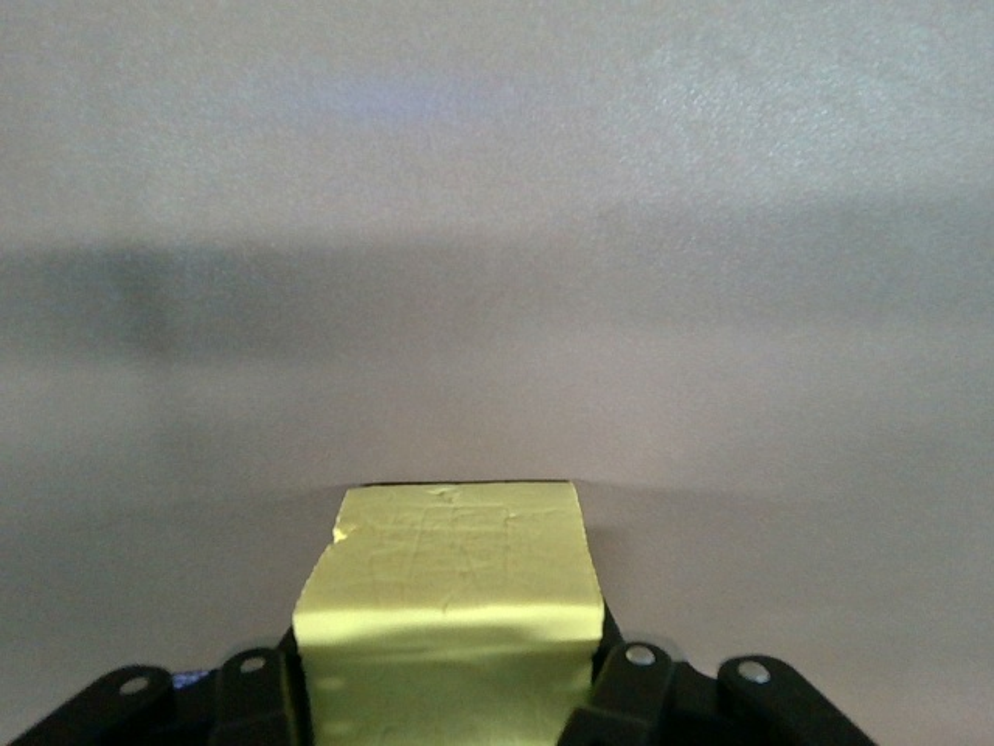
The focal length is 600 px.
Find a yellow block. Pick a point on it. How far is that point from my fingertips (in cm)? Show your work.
Where the fingertips would meet: pixel (461, 594), depth ≈ 16.4 cm
Yellow block: pixel (451, 613), depth ≈ 11.2 cm
Ahead = object depth - fingertip depth = 11.2 - 16.4 = -5.2 cm
Right of the fingertips ≈ 0.2 cm
Down from the fingertips ≈ -1.5 cm
Distance = √(ahead² + right² + down²) = √((-5.2)² + 0.2² + (-1.5)²) = 5.4 cm
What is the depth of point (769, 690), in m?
0.100
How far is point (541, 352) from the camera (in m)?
0.157
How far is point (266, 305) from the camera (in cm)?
15.5
